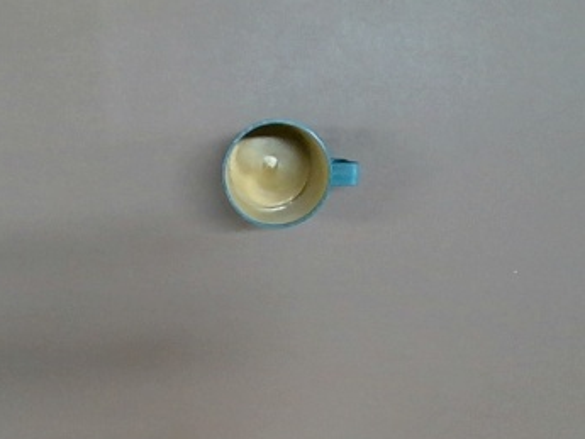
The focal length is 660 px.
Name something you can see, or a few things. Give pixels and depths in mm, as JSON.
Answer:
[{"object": "cup", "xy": [278, 175], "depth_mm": 594}]

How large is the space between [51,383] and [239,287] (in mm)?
207

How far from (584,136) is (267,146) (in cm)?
28.1

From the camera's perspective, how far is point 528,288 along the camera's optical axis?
629 millimetres

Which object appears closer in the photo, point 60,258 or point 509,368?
point 60,258

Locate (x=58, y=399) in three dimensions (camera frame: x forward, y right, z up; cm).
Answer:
(60.8, -22.8, -17.4)

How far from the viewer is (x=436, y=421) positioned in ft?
2.102

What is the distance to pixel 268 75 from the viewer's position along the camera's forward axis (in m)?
0.584

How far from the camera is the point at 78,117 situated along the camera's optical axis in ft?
1.888

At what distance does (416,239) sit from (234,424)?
0.248m

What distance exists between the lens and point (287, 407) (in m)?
0.627

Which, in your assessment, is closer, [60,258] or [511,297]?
[60,258]

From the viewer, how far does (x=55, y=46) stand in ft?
1.857

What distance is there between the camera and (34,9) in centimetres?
56.1

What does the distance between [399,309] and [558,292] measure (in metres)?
0.150

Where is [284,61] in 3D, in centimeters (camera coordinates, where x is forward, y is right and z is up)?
(58.3, -0.9, 13.4)

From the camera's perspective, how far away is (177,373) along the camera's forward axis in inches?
24.17
